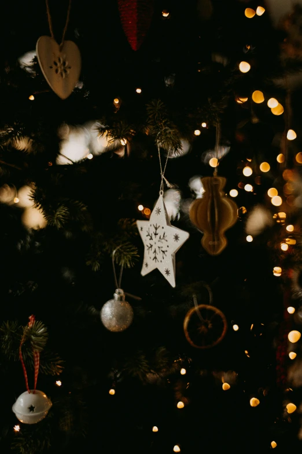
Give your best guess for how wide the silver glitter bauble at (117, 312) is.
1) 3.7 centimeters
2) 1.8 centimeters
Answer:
1
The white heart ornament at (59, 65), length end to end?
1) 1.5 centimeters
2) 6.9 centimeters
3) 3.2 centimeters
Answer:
2
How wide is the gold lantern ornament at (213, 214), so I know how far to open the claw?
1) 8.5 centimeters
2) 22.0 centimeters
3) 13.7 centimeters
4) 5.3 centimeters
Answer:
4
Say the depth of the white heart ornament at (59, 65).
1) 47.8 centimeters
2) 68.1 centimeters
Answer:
2
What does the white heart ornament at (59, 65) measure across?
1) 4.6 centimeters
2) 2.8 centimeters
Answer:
1
